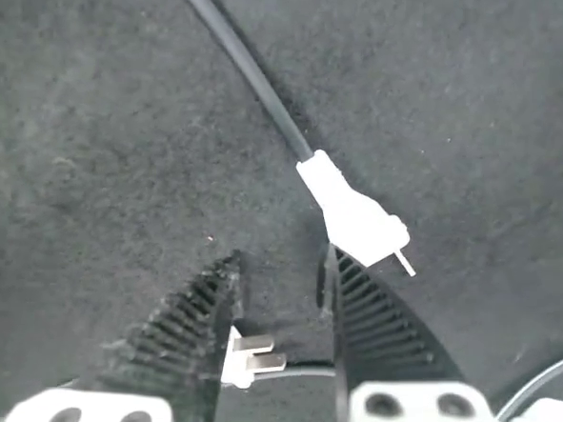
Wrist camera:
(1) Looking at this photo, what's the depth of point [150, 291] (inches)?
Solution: 6.0 inches
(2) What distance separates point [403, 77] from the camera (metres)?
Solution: 0.116 metres
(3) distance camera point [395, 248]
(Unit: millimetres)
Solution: 139 millimetres
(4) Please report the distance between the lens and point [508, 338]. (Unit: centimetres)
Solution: 15.6 centimetres
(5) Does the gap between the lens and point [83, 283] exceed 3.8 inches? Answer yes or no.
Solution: Yes
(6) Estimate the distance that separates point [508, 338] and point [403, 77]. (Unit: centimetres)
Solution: 10.5 centimetres
